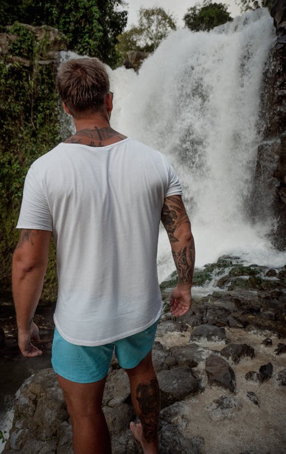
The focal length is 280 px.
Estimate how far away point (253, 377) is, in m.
2.436
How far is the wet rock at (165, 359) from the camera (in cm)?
281.2
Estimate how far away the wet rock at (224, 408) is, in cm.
216.2
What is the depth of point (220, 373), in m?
2.441
